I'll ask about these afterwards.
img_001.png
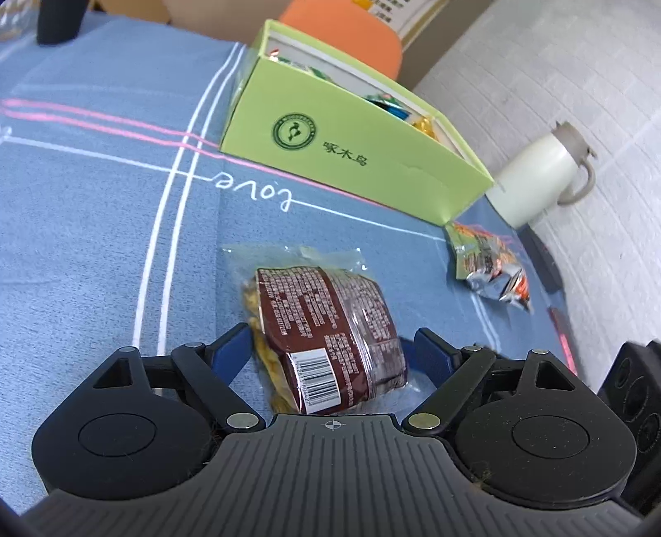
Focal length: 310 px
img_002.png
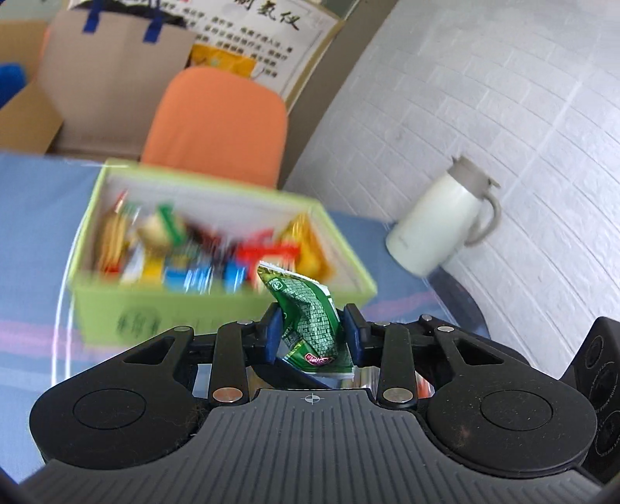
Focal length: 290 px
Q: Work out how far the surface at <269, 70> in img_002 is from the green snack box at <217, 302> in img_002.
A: Estimated: 0.977 m.
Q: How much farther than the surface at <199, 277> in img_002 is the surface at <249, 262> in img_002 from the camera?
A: 0.074 m.
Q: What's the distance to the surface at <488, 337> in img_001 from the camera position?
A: I'd say 0.300 m.
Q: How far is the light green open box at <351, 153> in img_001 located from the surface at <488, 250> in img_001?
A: That's roughly 0.181 m.
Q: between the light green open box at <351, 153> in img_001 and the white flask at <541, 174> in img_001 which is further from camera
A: The white flask sits farther back.
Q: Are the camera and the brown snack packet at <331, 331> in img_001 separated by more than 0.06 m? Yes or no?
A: yes
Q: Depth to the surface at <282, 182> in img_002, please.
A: About 1.277 m.
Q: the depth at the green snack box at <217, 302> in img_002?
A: 0.209 m.
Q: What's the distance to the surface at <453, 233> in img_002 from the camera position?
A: The camera is 0.540 m from the surface at <453, 233> in img_002.
